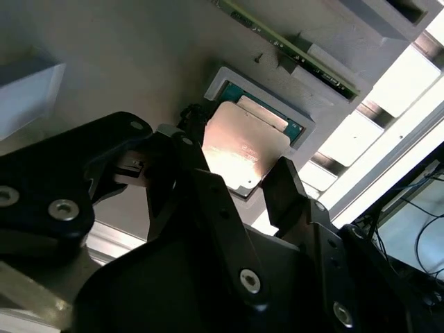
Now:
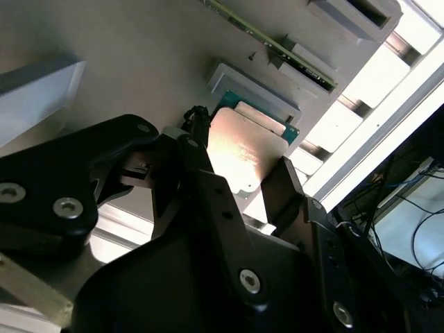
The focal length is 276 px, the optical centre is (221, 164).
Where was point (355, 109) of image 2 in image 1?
[375, 119]
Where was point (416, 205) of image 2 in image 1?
[420, 208]
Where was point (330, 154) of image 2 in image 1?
[346, 168]
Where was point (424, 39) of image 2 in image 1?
out of view
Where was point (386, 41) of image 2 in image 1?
[413, 42]
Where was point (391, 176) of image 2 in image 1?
hidden
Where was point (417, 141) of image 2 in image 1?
hidden
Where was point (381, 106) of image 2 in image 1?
[405, 115]
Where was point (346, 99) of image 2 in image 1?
[366, 108]
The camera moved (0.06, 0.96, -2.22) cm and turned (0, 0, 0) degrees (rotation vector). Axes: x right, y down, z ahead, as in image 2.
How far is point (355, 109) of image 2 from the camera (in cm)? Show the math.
In image 1: (375, 119)
Lens distortion: small
With the camera's turn undone = (375, 119) rotated by (0, 0, 0) degrees = (375, 119)
Shift in x = 375 - 355 = 20 px
Pixels from centre = 375 - 221 = 154 px
Depth = (focal length · move right - pixels from centre · move ahead) / shift = (276 · 0.06 - 154 · (-2.22)) / 20 = (16.56 - (-341.88)) / 20 = 358.44 / 20 = 17.9 cm
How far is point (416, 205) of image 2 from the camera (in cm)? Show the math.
In image 1: (420, 208)
Lens distortion: small
With the camera's turn undone = (420, 208) rotated by (0, 0, 0) degrees = (420, 208)
Shift in x = 420 - 416 = 4 px, too small to triangulate
Depth by eye ≈ 112.3 cm
